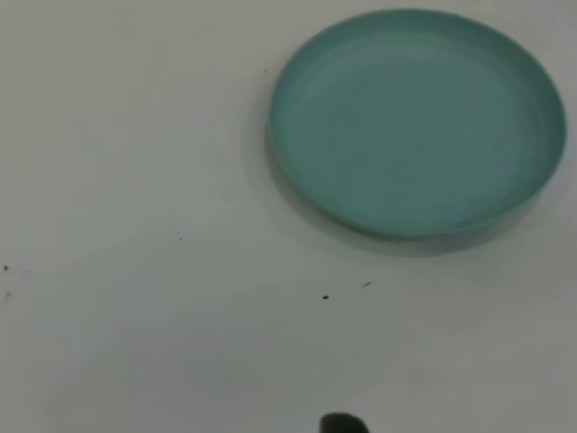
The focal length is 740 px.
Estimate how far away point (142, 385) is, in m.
0.453
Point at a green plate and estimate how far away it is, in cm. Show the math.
Pixel: (416, 123)
Endpoints: (269, 123), (565, 123)
Span in the image = 565 - 269 = 296 px
Actual span: about 20.4 cm
Distance from the camera = focal length * actual span / span in the image = 740 * 20.4 / 296 = 51.0 cm
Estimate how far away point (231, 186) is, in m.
0.517
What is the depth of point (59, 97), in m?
0.563
